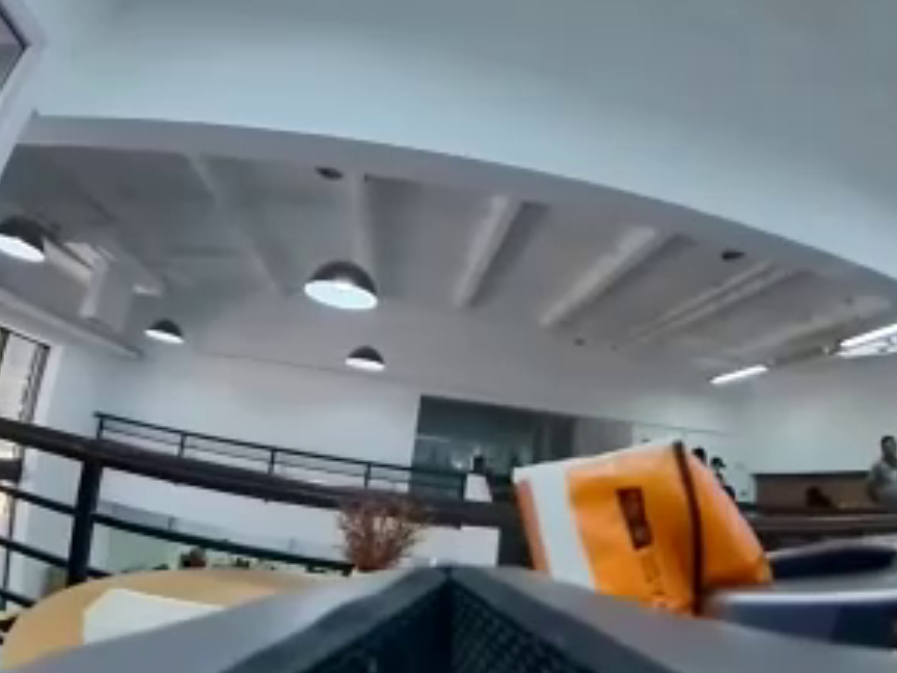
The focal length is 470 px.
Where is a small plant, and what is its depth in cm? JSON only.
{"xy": [381, 525], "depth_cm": 91.5}
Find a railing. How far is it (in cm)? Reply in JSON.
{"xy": [160, 431], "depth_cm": 497.3}
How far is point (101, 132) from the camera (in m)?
1.339
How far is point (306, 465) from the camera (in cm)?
523.1
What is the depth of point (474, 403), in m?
5.518
